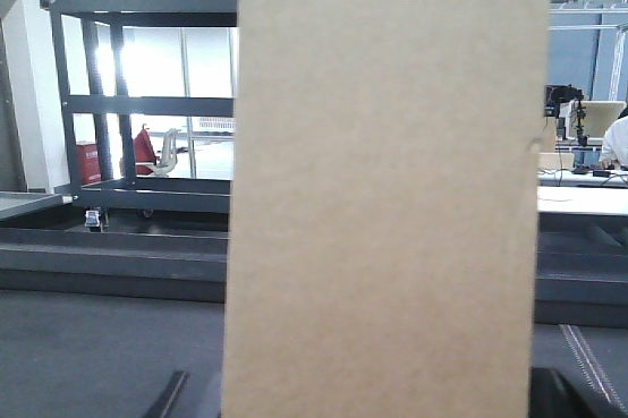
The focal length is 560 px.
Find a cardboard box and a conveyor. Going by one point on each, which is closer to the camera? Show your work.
Cardboard box: pixel (380, 284), depth ≈ 9.1 cm
Conveyor: pixel (92, 341), depth ≈ 85.2 cm
Compare the depths: 9.1 < 85.2
Closer: cardboard box
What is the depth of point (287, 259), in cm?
9.2
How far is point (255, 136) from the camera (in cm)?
9.2
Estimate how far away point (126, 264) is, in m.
1.021
